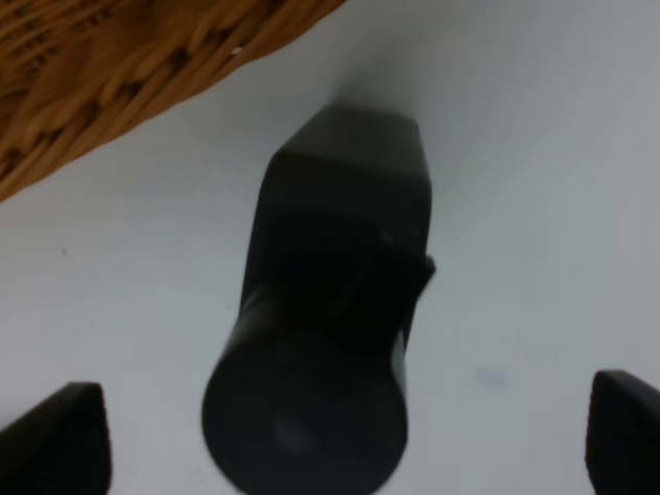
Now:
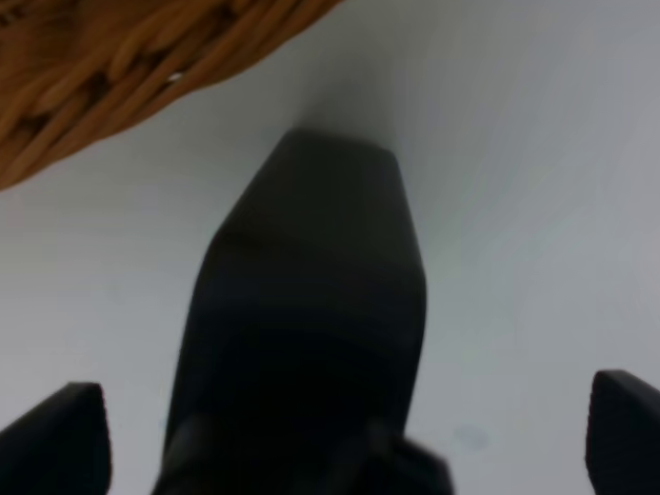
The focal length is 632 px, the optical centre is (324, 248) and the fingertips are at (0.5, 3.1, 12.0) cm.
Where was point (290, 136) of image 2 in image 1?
[327, 107]
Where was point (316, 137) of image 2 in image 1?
[350, 110]
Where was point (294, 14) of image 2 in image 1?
out of view
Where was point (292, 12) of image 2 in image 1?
out of view
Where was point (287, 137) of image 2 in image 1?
[324, 110]
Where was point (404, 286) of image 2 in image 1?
[414, 190]
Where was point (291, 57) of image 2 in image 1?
[325, 42]
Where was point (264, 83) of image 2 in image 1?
[304, 65]
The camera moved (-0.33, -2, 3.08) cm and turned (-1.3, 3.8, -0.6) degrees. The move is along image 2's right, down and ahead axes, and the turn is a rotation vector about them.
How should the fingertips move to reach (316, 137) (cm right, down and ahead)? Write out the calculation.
Same point in image 1: (350, 110)
Lens distortion: small
Without the rotation = (350, 110) rotated by (1.3, -3.8, 0.6) degrees = (310, 95)
Disparity in y = 95 - 137 = -42 px
Pixels from centre = 95 - 248 = -153 px
Depth = (focal length · move down - pixels from centre · move ahead) / disparity = (632 · (-2) - (-153) · 3.08) / (-42) = (-1264 - (-471.24)) / (-42) = -792.76 / (-42) = 18.9 cm
Right of the camera = (x - centre x) · depth / focal length = (316 - 324) · 18.9 / 632 = -0.2 cm
Down from the camera = (y - centre y) · depth / focal length = (137 - 248) · 18.9 / 632 = -3.3 cm
From the fingertips = (right, down, depth) - fingertips = (-0.2, -3.3, 18.9) - (0.5, 3.1, 12.0) = (-0.7, -6.4, 6.9) cm
Between the fingers? no
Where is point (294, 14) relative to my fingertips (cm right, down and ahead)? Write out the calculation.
Same point in image 1: out of view, so can't triangulate
Estimated depth ≈ 13.8 cm
Right of the camera = (x - centre x) · depth / focal length = (294 - 324) · 13.8 / 632 = -0.7 cm
Down from the camera = (y - centre y) · depth / focal length = (14 - 248) · 13.8 / 632 = -5.1 cm
From the fingertips = (right, down, depth) - fingertips = (-0.7, -5.1, 13.8) - (0.5, 3.1, 12.0) = (-1.2, -8.2, 1.8) cm
Between the fingers? no
